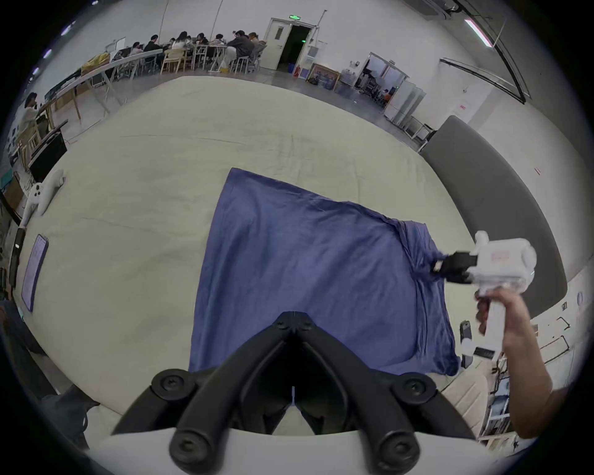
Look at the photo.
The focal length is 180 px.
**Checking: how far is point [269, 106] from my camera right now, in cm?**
Roughly 58.7 centimetres

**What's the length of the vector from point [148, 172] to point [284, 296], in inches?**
Roughly 14.2 inches

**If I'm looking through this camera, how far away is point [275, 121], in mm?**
Roughly 514 millimetres

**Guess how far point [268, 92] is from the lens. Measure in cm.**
Roughly 72.6 centimetres

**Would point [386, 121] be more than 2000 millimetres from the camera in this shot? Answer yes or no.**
Yes

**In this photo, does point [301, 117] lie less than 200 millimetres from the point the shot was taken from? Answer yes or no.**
No

